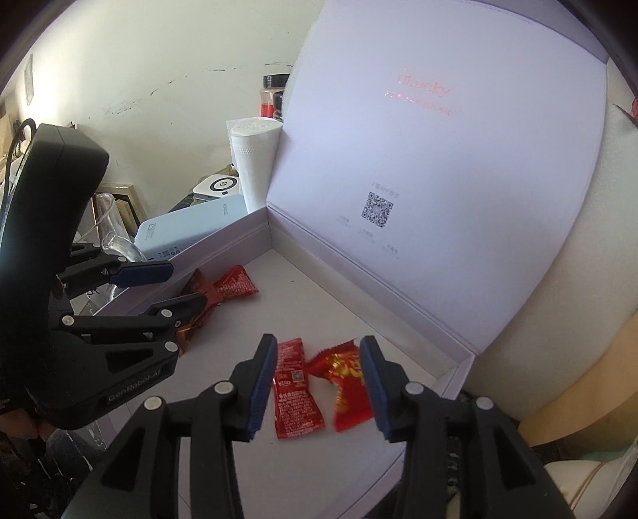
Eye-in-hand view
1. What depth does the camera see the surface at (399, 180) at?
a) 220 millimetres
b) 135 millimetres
b
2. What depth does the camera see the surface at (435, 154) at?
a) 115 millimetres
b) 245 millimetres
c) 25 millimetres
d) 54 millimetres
a
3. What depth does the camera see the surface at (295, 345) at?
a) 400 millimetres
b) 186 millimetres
b
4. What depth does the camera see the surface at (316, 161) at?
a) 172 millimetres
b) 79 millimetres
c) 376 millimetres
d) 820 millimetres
a
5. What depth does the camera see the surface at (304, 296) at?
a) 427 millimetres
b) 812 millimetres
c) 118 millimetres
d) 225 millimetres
d
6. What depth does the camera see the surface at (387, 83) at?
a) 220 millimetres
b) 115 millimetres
b
